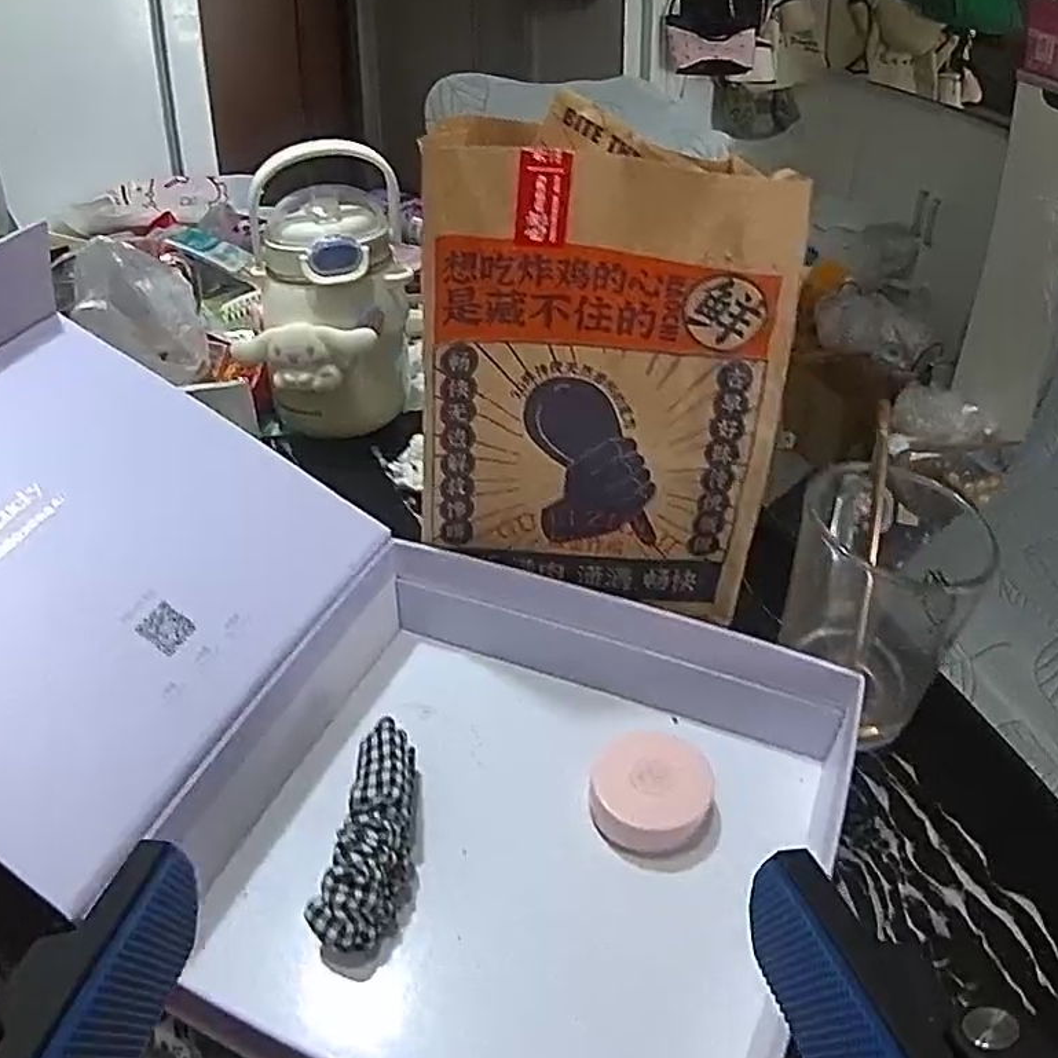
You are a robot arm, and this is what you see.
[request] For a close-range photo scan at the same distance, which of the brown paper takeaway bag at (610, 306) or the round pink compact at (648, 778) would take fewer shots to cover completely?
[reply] the round pink compact
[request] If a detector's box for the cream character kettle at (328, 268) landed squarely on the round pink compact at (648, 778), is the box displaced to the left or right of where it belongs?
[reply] right
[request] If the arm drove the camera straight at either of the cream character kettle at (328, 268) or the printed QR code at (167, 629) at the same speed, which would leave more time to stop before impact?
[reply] the cream character kettle
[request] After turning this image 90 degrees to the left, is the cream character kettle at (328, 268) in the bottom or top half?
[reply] bottom
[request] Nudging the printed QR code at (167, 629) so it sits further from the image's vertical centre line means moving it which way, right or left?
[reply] left
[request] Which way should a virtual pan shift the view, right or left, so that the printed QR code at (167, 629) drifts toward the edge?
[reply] right
